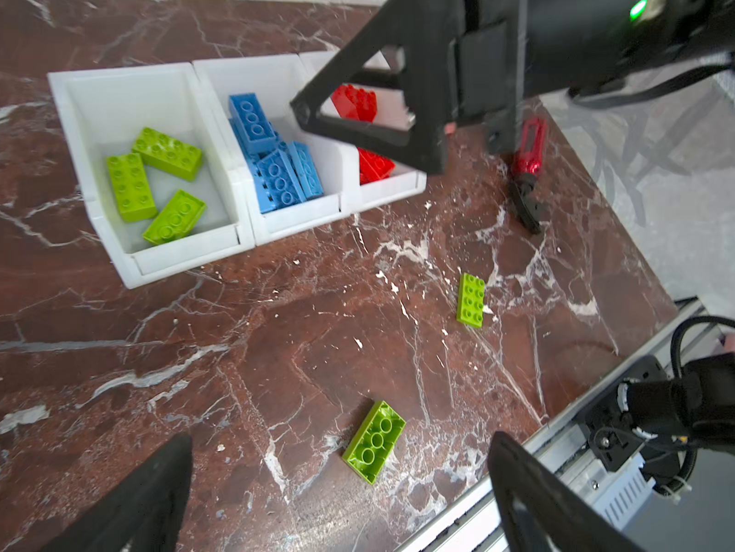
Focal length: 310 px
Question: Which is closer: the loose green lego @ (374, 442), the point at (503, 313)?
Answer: the loose green lego @ (374, 442)

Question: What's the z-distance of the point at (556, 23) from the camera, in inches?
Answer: 4.8 in

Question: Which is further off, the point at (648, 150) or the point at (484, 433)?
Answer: the point at (648, 150)

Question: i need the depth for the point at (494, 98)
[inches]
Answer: 4.8 in

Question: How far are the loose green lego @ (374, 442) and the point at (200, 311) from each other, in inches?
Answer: 8.5 in

